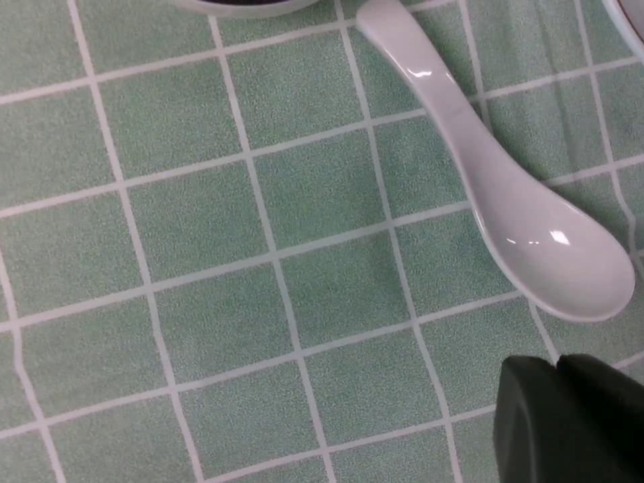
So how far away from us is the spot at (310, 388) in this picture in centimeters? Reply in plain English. Its depth is about 23.3 centimeters.
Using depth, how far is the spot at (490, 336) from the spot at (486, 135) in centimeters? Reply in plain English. That's roughly 7.9 centimeters.
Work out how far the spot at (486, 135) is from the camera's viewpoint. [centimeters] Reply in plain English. The depth is 23.3 centimeters.
